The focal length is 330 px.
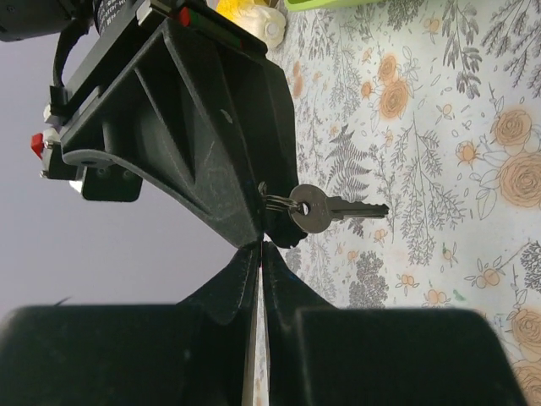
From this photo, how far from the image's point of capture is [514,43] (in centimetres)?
24.8

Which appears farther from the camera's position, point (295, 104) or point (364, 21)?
point (295, 104)

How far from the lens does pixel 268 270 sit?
0.344 ft

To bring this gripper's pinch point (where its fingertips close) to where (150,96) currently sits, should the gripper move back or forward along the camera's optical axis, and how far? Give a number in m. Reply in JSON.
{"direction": "back", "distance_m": 0.025}

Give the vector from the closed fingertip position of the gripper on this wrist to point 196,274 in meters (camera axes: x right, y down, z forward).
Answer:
(-0.151, 0.137, 0.601)

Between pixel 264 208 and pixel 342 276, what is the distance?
354 millimetres

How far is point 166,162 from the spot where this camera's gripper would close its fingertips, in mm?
54

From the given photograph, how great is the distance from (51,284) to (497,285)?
723 millimetres

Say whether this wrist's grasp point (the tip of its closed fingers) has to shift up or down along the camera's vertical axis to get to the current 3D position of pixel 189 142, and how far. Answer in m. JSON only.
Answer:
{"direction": "up", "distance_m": 0.042}

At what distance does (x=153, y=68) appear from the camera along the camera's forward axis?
12.6cm

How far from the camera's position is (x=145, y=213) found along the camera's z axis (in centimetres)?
72.9

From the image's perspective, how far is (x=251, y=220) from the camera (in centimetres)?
11.0

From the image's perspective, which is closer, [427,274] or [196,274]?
[427,274]

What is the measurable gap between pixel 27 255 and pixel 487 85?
76.5 centimetres

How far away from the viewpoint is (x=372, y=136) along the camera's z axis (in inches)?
15.71

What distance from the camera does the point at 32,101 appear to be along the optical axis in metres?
0.65

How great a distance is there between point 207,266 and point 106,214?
0.24 metres

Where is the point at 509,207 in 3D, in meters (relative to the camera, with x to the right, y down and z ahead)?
(0.184, 0.001, 0.245)

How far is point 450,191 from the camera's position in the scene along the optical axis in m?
0.29

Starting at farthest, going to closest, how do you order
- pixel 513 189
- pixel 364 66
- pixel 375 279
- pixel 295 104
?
pixel 295 104 → pixel 364 66 → pixel 375 279 → pixel 513 189

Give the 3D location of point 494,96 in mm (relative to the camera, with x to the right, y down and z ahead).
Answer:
(184, -87, 261)

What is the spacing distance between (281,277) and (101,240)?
27.05 inches

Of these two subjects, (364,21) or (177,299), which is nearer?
(364,21)

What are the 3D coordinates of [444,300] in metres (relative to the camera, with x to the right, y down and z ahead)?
(0.161, 0.084, 0.294)

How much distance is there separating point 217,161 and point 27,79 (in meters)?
0.74

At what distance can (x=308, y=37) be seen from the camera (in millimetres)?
572

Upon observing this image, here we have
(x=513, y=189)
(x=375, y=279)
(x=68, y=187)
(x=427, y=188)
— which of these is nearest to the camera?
(x=513, y=189)
